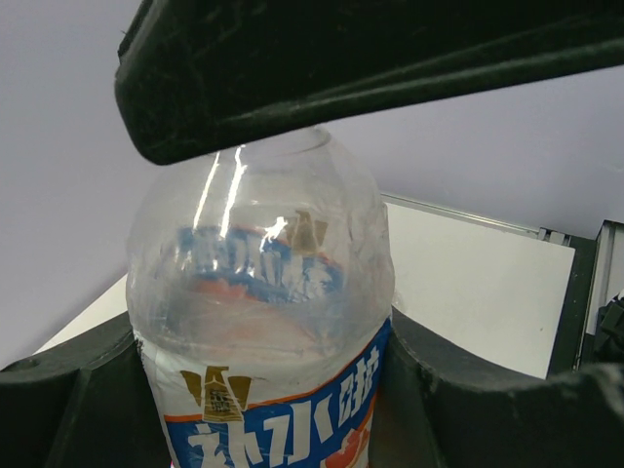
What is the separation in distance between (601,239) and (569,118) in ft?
0.714

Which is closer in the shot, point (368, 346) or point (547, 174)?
point (368, 346)

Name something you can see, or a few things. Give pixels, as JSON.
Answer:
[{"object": "clear bottle", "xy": [261, 292]}]

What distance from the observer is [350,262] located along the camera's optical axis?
0.089 m

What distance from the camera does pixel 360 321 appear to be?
0.089 meters

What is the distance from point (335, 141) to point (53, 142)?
543mm

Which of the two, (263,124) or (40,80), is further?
(40,80)

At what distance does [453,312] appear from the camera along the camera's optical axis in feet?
2.158

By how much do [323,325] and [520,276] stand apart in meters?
0.705

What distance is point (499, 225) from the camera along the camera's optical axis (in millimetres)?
823

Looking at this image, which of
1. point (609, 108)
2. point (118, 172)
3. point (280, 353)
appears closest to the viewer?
point (280, 353)

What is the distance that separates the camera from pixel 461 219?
842mm

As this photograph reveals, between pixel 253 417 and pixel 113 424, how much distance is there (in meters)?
0.027

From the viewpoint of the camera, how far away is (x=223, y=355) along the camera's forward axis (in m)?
0.080

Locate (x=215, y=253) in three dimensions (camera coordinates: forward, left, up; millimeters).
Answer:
(79, 18, -4)

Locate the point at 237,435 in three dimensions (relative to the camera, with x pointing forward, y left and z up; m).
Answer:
(0.089, 0.016, -0.043)

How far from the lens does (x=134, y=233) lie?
2.514ft

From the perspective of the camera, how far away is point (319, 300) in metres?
0.083
